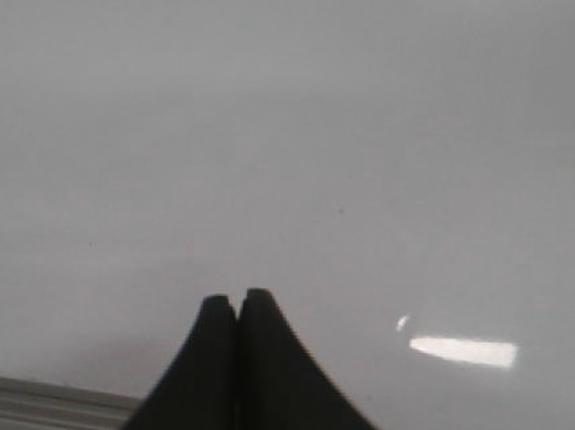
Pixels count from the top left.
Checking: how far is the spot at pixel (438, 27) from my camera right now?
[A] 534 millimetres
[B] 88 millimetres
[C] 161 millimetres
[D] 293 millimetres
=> C
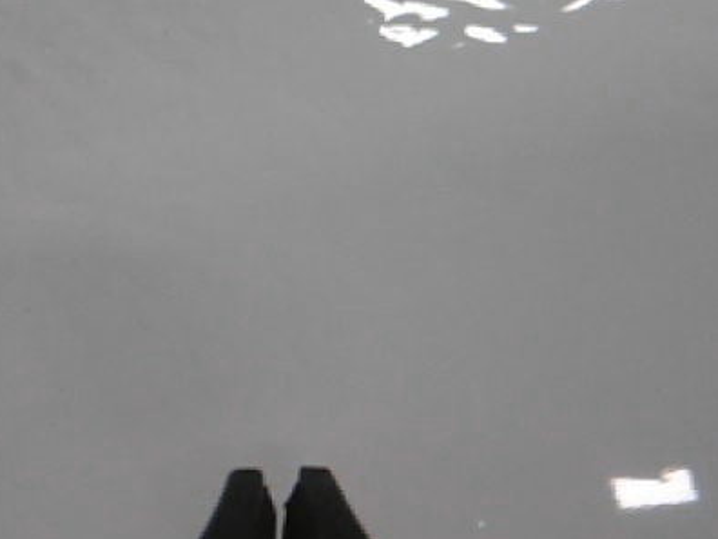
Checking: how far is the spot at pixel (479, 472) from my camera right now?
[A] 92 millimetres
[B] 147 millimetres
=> B
